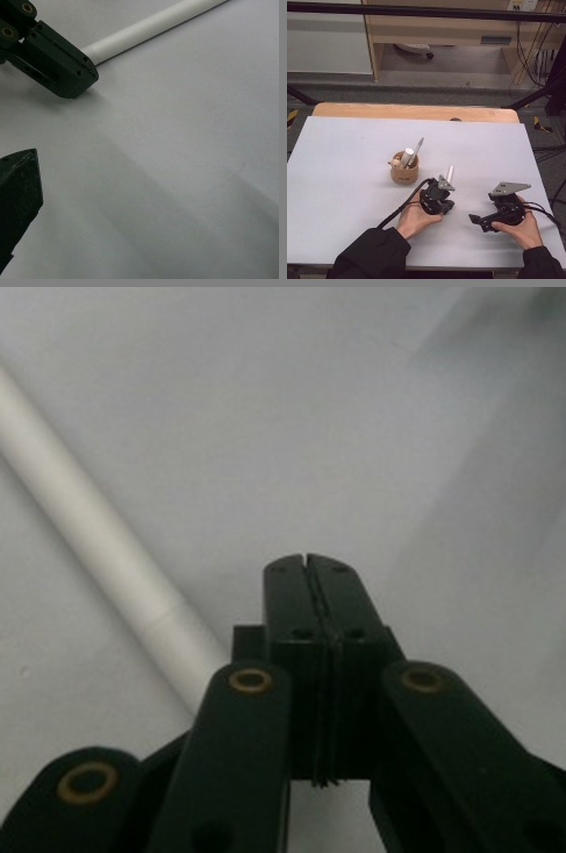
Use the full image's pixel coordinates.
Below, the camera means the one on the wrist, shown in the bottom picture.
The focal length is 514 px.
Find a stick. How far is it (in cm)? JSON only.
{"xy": [57, 500], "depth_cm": 12.0}
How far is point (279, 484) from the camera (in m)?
0.13
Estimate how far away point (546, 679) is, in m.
0.12
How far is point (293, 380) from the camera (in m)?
0.14
